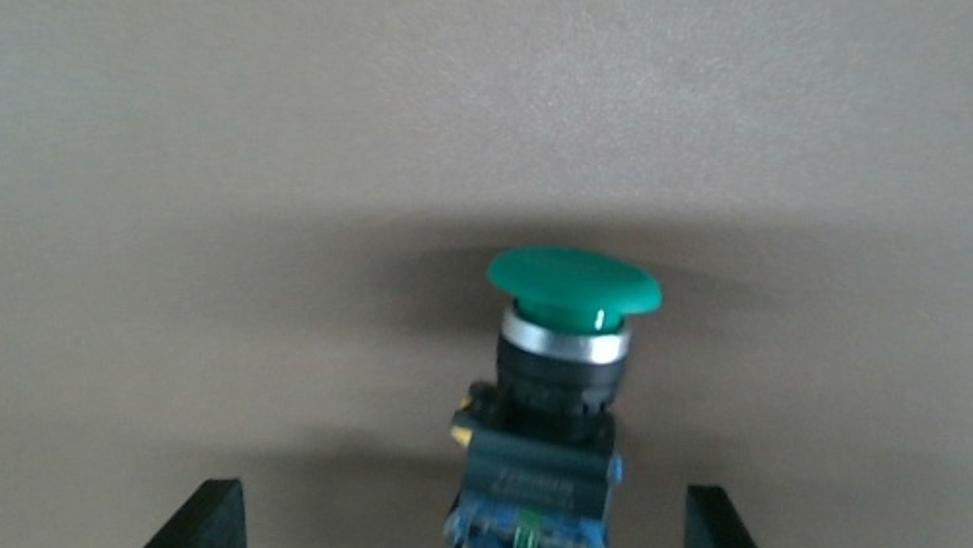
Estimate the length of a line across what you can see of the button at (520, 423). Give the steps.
Actual span ~ 3.5 cm
Endpoints: (457, 411), (613, 443)
Apparent span = sqrt((613 - 457)**2 + (443 - 411)**2) = 159 px
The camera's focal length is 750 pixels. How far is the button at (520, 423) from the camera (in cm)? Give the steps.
Depth = focal length * actual span / apparent span = 750 * 3.5 / 159 = 16.5 cm
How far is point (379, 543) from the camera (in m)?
0.194
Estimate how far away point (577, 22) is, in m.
0.179
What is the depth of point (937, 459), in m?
0.178
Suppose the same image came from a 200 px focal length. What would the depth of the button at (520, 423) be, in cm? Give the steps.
Depth = focal length * actual span / apparent span = 200 * 3.5 / 159 = 4.4 cm
